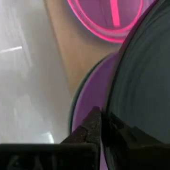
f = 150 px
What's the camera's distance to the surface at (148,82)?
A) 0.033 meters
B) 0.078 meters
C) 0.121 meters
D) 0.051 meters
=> C
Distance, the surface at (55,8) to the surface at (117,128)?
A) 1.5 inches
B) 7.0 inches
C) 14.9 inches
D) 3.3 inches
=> B
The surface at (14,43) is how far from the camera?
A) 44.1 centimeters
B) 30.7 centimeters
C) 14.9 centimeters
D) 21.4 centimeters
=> B
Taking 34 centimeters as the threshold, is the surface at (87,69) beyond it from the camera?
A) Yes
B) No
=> B
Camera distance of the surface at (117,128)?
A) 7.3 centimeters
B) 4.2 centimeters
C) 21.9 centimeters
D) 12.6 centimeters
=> A
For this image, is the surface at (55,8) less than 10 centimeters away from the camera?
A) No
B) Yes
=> A
